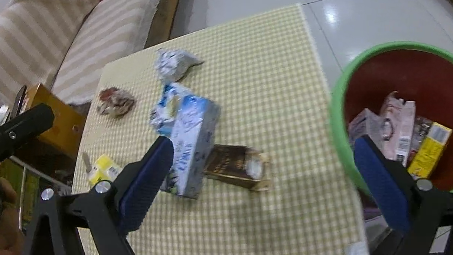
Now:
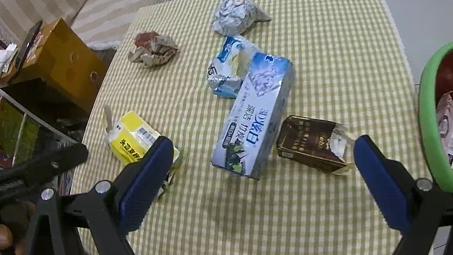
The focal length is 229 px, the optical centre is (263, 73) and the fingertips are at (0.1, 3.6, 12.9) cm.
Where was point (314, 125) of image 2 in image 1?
[232, 150]
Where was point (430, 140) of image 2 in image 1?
[340, 151]
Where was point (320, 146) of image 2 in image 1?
[238, 168]
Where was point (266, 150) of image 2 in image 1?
[197, 175]
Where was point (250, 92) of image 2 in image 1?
[180, 130]
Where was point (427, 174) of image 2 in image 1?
[348, 182]
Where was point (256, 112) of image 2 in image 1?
[184, 145]
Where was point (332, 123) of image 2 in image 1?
[244, 148]
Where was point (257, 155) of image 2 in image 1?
[188, 179]
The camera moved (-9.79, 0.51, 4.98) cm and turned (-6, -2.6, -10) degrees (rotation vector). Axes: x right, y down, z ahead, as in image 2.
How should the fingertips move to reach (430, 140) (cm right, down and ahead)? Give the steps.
In image 1: (340, 151)
Lens distortion: too large to triangulate
Depth: about 19.4 cm
Right of the camera: about 18.3 cm
Down from the camera: about 7.3 cm
From the fingertips = (right, down, depth) - fingertips = (18.3, 7.3, 19.4) - (0.1, 3.6, 12.9) = (18.2, 3.7, 6.5) cm
Between the fingers? no
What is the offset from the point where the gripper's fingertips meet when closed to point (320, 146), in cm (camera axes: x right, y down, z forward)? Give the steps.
In image 1: (238, 168)
Lens distortion: too large to triangulate
Depth: about 22.9 cm
Right of the camera: about 6.1 cm
Down from the camera: about 7.7 cm
From the fingertips = (right, down, depth) - fingertips = (6.1, 7.7, 22.9) - (0.1, 3.6, 12.9) = (6.0, 4.1, 10.0) cm
Between the fingers? no
